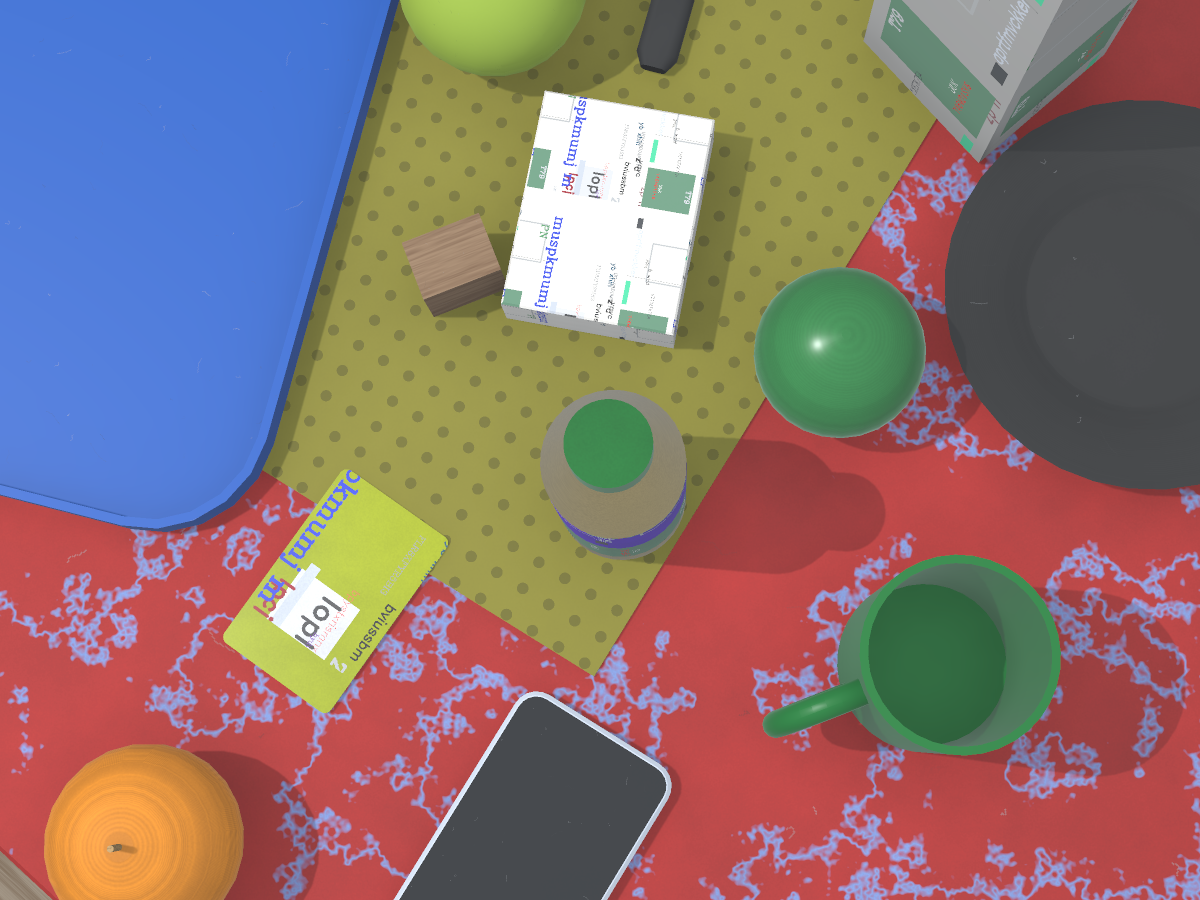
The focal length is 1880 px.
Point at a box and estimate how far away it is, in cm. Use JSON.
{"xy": [608, 219], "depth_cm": 75.3}
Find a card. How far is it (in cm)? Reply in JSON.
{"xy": [335, 590], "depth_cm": 76.2}
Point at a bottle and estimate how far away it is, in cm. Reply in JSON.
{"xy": [616, 473], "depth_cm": 62.3}
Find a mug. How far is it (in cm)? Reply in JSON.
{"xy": [941, 661], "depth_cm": 74.5}
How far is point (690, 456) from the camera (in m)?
0.764
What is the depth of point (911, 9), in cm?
71.7
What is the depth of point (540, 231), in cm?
75.3
